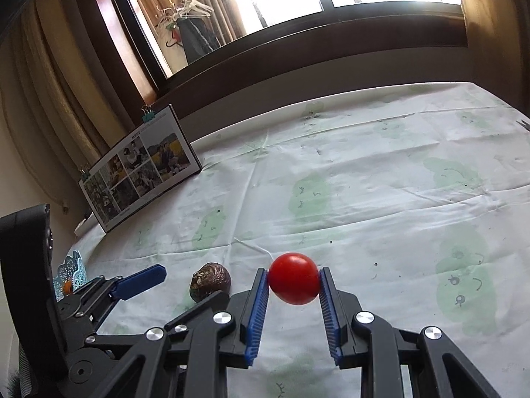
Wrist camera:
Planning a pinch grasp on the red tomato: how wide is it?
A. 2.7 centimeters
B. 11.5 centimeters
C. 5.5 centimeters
A. 2.7 centimeters
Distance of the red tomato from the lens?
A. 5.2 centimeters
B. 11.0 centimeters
B. 11.0 centimeters
